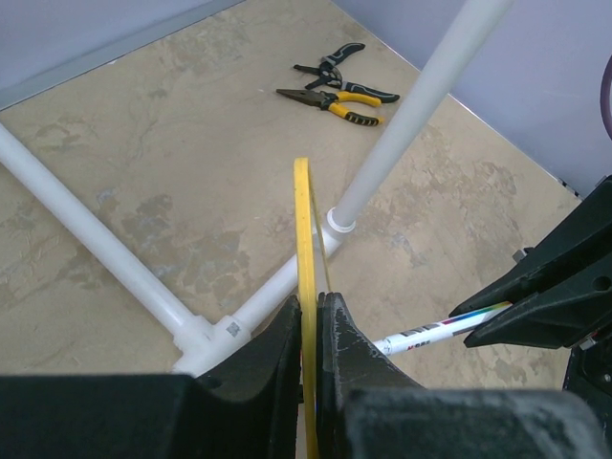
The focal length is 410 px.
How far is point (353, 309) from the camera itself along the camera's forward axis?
45.8cm

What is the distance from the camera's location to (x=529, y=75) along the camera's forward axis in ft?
2.219

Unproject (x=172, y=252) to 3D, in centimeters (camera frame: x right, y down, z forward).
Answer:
(-13.5, 2.4, 43.0)

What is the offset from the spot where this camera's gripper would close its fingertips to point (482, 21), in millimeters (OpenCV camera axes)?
(103, -153, 94)

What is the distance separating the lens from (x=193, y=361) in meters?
0.359

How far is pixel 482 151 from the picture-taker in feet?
2.210

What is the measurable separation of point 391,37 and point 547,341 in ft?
2.273

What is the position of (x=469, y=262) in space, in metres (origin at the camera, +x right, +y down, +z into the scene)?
(0.225, 0.045, 0.544)

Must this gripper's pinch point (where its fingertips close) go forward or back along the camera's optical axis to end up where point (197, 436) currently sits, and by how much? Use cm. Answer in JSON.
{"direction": "back", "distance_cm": 11.1}

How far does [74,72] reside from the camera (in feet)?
1.672

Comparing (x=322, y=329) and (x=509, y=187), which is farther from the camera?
(x=509, y=187)

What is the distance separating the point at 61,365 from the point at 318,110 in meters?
0.435

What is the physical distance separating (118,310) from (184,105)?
0.268 m

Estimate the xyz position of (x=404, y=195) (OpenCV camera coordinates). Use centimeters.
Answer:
(13.9, -4.7, 56.8)

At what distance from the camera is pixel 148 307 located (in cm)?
38.0

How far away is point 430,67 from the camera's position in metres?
0.279

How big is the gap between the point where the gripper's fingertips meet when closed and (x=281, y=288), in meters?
0.274

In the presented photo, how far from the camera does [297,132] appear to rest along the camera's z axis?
22.17 inches

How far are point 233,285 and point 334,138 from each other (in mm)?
263

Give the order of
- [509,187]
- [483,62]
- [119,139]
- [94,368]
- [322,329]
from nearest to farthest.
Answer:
[322,329], [94,368], [119,139], [509,187], [483,62]

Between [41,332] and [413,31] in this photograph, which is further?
[413,31]

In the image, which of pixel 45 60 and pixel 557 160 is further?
pixel 557 160

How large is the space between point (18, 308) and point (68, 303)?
36 mm

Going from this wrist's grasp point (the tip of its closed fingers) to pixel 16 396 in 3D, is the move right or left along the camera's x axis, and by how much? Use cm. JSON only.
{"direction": "left", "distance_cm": 2.7}

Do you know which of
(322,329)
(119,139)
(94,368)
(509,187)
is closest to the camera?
(322,329)

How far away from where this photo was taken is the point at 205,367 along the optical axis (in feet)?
1.181

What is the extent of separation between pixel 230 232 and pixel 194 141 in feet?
0.423
